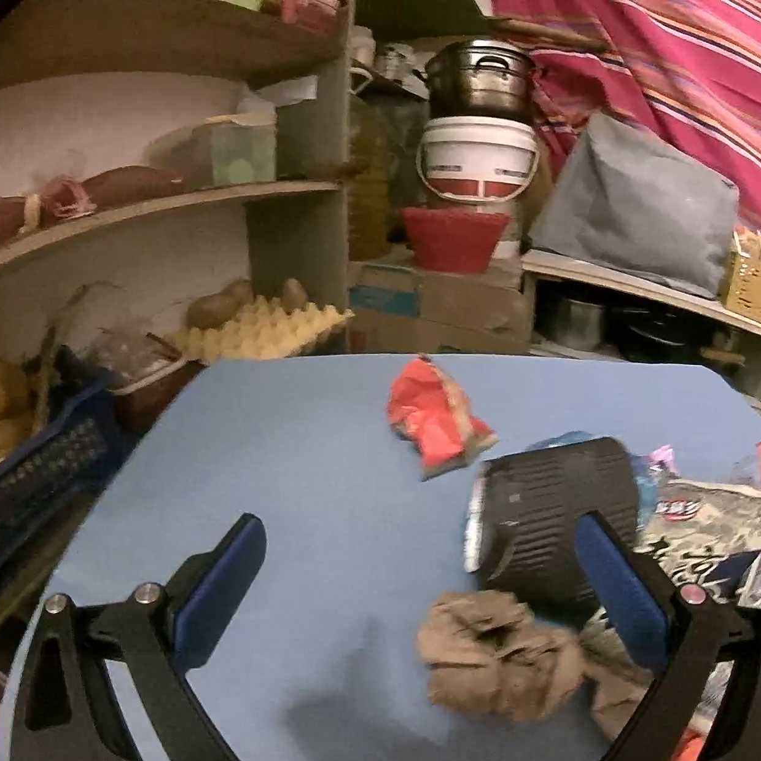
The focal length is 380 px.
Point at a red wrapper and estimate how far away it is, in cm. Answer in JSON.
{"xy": [429, 411], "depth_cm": 28.5}
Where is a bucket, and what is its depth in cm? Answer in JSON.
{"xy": [480, 159], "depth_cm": 76.0}
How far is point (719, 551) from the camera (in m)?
0.121
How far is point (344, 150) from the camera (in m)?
0.588
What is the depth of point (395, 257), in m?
0.838
